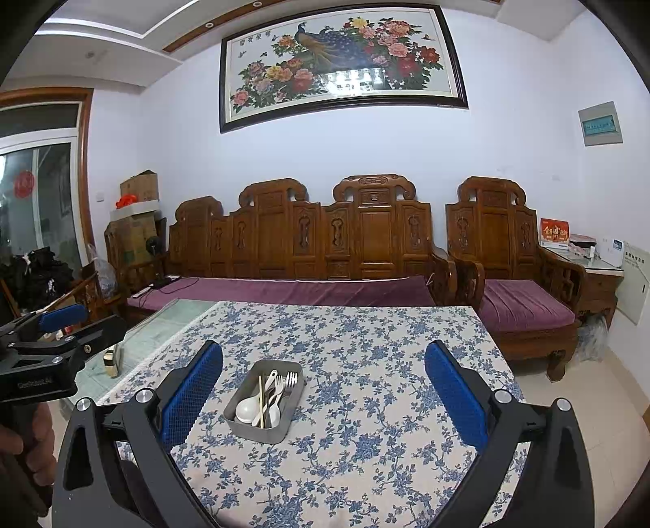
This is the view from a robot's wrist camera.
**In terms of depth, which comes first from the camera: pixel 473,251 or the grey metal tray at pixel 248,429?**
the grey metal tray at pixel 248,429

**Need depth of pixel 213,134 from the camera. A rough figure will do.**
165 centimetres

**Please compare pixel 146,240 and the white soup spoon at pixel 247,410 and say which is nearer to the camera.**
the white soup spoon at pixel 247,410

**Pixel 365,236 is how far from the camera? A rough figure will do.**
154 centimetres

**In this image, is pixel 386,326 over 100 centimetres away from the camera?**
no

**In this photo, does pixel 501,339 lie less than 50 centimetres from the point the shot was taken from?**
no

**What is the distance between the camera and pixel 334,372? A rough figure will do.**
60 centimetres

